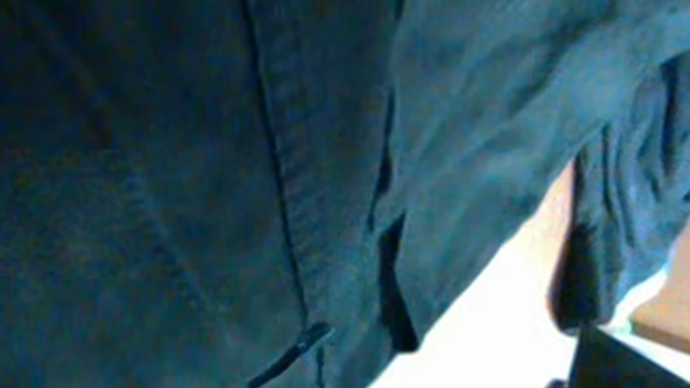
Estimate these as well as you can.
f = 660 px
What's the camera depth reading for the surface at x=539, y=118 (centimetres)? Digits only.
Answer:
33.9
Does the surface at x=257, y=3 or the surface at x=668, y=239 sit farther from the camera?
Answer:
surface at x=668, y=239
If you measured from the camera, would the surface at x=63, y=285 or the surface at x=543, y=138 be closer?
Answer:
surface at x=63, y=285
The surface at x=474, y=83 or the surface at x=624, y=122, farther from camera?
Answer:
surface at x=624, y=122
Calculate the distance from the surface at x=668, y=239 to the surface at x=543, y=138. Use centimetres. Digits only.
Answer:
39.3
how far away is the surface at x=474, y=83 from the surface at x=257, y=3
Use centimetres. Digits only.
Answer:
15.1
